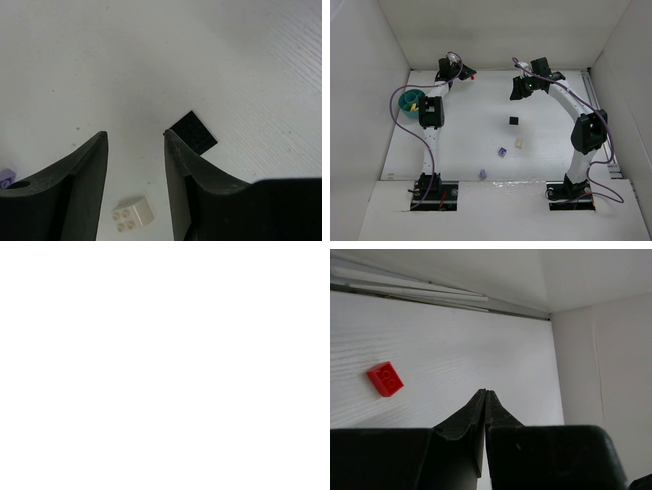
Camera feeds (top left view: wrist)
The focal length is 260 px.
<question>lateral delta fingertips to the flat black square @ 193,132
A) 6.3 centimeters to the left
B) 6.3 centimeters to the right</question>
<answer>B</answer>
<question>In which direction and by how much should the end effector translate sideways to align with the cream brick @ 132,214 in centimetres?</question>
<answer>1.0 centimeters to the left</answer>
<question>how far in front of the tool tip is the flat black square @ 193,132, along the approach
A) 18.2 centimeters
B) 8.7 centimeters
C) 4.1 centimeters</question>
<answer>B</answer>
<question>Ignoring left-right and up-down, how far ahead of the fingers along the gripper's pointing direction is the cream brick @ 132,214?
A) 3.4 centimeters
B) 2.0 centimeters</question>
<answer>B</answer>
